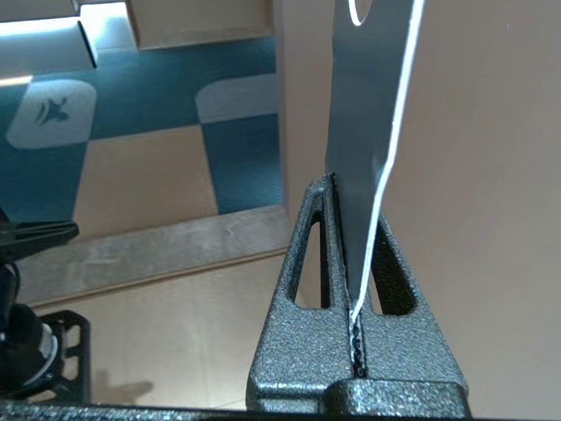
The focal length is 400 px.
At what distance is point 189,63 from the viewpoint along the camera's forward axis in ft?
8.067

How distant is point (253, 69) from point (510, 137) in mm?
2234

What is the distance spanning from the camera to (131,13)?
2.489 m

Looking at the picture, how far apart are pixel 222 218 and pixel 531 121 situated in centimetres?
125.7

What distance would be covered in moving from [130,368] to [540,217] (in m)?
1.091

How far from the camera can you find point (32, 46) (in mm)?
2326

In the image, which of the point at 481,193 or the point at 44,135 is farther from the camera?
the point at 44,135

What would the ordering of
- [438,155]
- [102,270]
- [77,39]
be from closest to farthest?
1. [438,155]
2. [102,270]
3. [77,39]

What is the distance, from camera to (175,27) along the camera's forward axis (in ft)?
8.689

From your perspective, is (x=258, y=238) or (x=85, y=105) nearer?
(x=258, y=238)

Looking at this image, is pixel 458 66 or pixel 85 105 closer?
pixel 458 66

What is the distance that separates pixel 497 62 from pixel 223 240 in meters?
1.176

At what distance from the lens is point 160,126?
6.433 ft

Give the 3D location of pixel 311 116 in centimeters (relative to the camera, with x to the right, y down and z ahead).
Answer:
(5.7, -17.8, 75.7)

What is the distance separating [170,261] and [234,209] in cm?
31.6

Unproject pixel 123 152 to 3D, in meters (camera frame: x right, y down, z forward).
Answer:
(-0.705, -0.260, 1.818)

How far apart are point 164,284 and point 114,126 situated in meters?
1.043

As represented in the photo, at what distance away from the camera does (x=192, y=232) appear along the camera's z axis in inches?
56.14

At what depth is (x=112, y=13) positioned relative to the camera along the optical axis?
2.464 m

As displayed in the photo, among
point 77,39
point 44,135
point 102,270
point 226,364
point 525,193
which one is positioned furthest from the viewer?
point 77,39

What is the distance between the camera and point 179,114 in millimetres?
2041

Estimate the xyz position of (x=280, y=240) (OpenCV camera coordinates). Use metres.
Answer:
(0.000, 0.104, 1.377)

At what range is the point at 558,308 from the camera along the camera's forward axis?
28.3 centimetres
